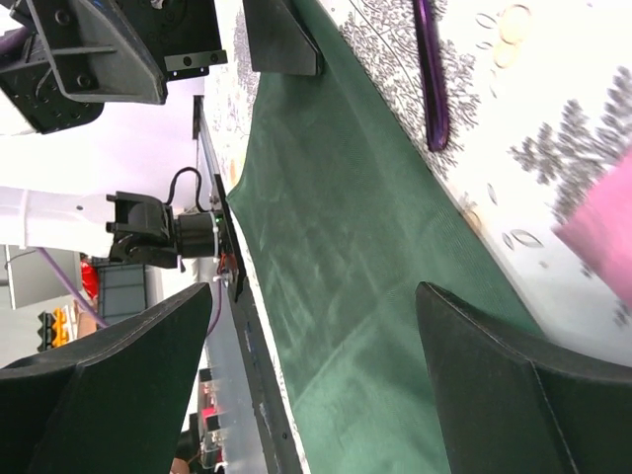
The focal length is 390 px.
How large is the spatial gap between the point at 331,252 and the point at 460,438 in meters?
0.136

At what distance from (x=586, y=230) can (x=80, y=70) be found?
23.8cm

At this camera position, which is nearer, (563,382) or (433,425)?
(563,382)

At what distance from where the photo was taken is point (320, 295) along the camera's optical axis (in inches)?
9.68

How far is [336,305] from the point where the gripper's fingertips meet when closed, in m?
0.079

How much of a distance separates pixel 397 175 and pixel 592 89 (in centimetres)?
7.9

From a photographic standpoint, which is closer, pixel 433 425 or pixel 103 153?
pixel 433 425

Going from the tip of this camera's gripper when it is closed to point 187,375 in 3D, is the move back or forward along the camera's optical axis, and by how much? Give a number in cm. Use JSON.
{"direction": "back", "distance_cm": 2.6}

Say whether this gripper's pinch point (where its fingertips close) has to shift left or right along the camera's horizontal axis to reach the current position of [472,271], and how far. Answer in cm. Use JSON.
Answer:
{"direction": "right", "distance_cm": 5.3}

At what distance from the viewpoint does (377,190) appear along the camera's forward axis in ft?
0.584

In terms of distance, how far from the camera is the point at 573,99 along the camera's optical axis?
9.5 cm

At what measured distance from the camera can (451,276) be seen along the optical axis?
0.452ft

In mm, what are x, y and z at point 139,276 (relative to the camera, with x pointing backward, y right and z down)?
(-2703, -1237, 249)

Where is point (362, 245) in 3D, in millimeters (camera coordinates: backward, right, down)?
(-194, 23, 2)

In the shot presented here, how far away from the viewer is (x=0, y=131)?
304 millimetres

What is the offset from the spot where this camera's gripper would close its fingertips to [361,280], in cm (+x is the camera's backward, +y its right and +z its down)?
(-4.8, 2.4, 0.1)

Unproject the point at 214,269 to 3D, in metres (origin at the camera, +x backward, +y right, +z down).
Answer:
(-0.678, -0.178, 0.048)

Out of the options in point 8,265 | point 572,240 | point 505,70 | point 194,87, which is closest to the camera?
point 572,240

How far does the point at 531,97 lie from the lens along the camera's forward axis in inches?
4.14

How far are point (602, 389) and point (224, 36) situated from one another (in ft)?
1.700

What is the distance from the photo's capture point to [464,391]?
10.2 cm

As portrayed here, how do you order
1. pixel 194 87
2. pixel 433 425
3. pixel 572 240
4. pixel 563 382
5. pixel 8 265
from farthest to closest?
pixel 8 265 → pixel 194 87 → pixel 433 425 → pixel 572 240 → pixel 563 382

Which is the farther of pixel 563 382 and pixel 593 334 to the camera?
pixel 593 334

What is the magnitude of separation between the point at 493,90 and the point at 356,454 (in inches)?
7.65

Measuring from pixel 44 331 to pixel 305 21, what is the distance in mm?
2800

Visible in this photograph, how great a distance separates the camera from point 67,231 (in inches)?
17.04

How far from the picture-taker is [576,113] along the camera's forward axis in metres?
0.094
